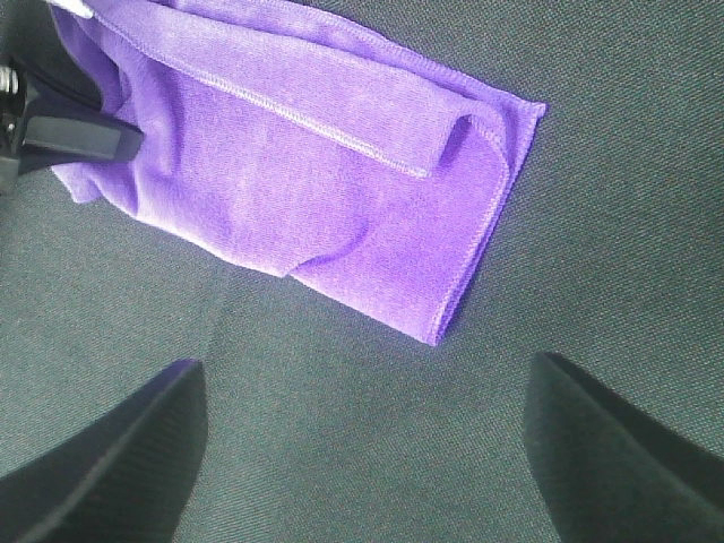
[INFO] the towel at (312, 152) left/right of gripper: left
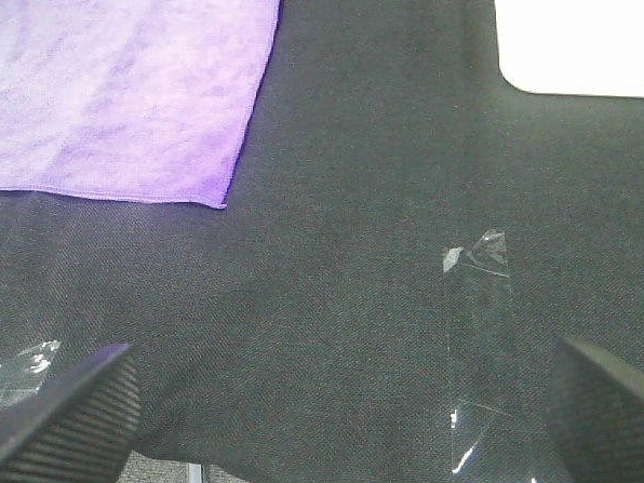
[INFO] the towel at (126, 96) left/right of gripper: left
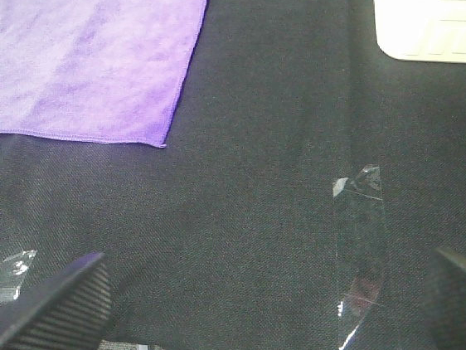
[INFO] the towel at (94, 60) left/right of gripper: left
